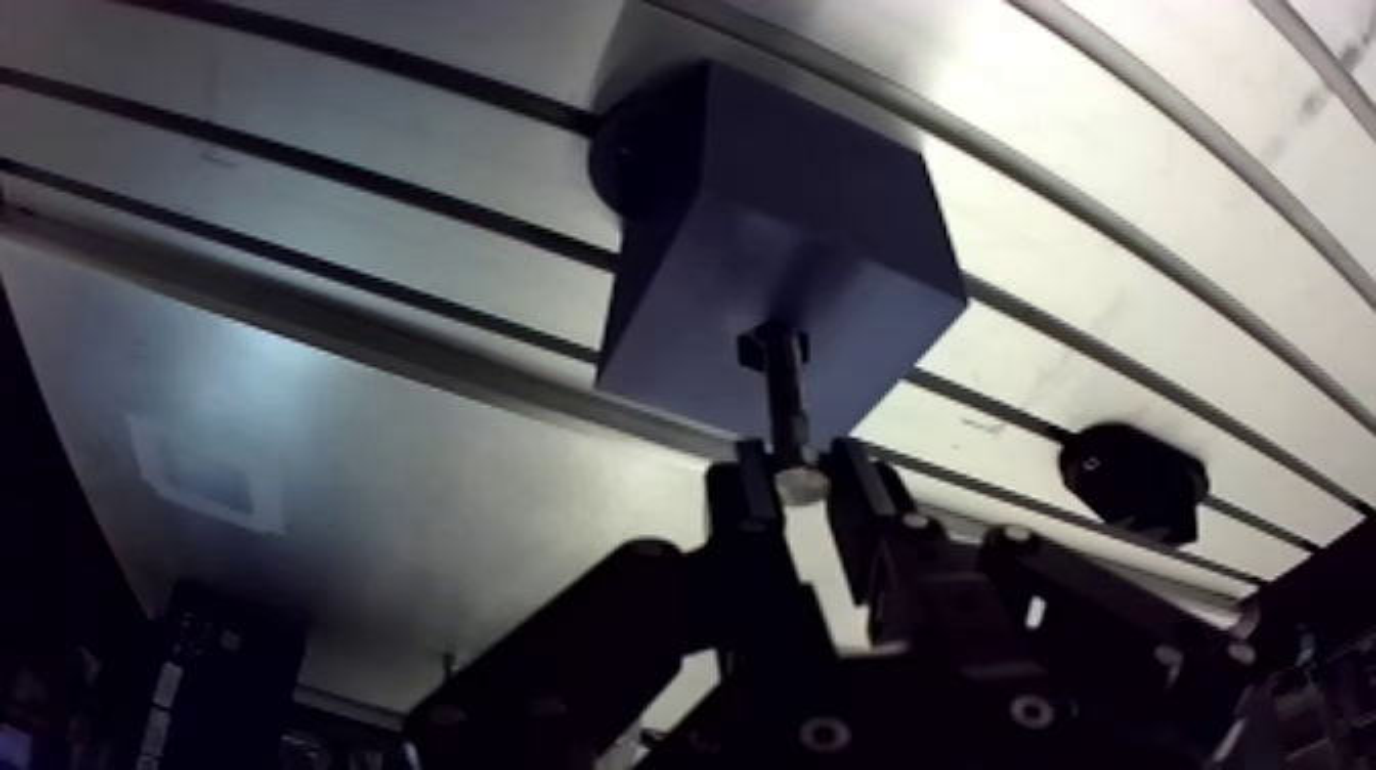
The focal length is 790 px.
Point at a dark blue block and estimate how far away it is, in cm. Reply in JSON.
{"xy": [789, 234], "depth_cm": 17.5}
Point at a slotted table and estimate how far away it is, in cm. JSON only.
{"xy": [369, 441], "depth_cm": 35.1}
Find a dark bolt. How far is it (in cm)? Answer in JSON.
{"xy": [781, 394], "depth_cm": 18.8}
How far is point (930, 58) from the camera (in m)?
0.203
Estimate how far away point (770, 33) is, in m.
0.209
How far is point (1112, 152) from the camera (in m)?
0.216
